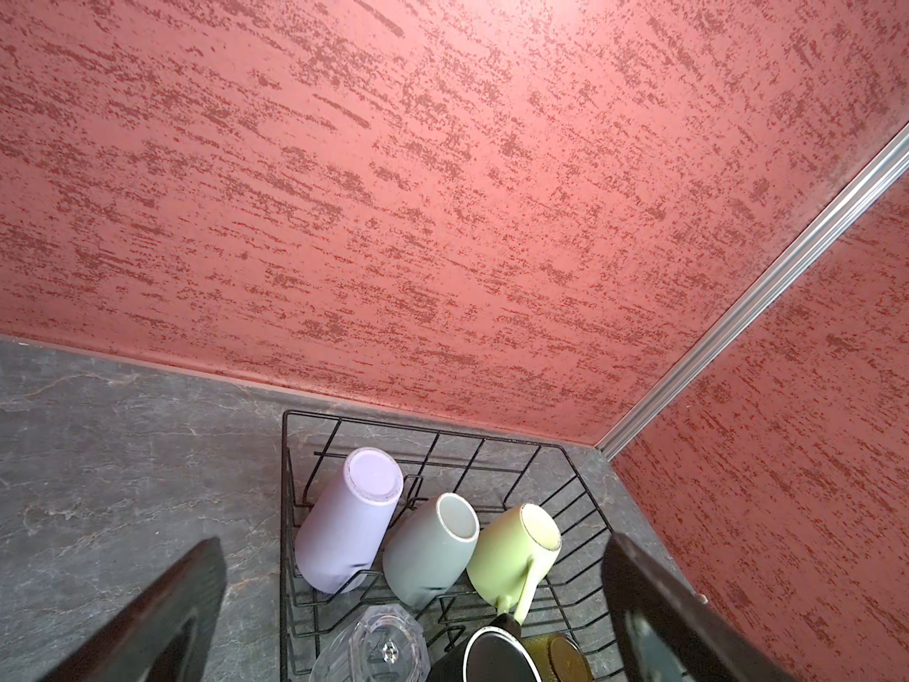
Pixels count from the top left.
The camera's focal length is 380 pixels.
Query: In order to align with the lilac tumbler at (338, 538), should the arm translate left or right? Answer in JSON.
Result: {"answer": "left"}
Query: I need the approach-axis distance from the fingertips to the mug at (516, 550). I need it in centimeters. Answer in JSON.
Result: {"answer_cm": 22.2}
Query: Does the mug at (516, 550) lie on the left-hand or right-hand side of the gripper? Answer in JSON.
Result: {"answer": "right"}
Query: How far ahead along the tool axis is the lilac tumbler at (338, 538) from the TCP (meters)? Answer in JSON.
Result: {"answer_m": 0.175}
